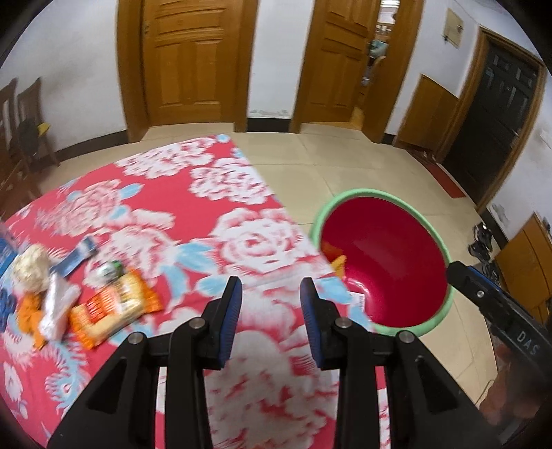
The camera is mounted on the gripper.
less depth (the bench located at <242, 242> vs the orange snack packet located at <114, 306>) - The orange snack packet
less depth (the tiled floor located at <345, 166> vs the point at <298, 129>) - The tiled floor located at <345, 166>
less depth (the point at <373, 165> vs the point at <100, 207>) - The point at <100, 207>
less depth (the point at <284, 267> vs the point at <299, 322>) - The point at <299, 322>
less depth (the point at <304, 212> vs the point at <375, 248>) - The point at <375, 248>
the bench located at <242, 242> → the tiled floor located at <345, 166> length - 54.5 inches
